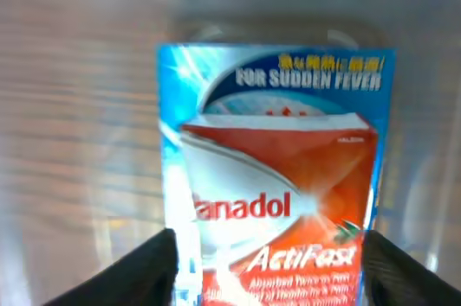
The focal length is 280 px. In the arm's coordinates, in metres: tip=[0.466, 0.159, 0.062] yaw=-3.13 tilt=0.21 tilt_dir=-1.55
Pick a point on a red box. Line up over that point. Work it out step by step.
Red box: at (281, 194)
Where the gripper would land: (269, 230)
Error right in the image ≈ 0.004 m
Error up in the image ≈ 0.015 m
Image right, in the arm's axes = (cos(yaw), sin(yaw)) = (cos(-3.13), sin(-3.13)) = (-1.000, -0.012)
Image up, in the arm's axes = (-sin(yaw), cos(yaw)) = (0.012, -1.000)
Move = error right × image right + error up × image up = 0.004 × (-1.000, -0.012) + 0.015 × (0.012, -1.000) = (-0.004, -0.015) m
Goal = tip + move = (0.466, 0.159) + (-0.004, -0.015) = (0.462, 0.144) m
Length of the move = √((-0.004)² + (-0.015)²) = 0.016 m
Lined up to begin with (within 0.02 m)? 0.016 < 0.02, so yes
